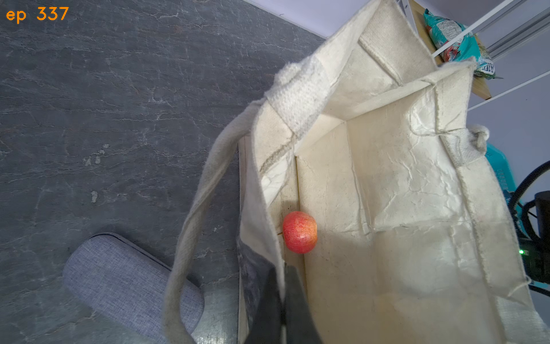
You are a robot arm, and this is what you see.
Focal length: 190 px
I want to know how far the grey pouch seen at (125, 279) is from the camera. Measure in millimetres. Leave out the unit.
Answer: 219
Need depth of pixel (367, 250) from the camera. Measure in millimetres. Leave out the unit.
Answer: 284
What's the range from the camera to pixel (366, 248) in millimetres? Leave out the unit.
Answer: 287
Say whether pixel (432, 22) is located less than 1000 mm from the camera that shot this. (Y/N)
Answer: Y
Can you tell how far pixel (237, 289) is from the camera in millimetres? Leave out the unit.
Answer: 290
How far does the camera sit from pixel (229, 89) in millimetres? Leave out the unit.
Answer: 387
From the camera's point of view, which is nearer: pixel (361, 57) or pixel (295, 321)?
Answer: pixel (295, 321)
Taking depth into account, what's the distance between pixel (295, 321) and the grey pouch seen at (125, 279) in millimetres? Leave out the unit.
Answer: 248
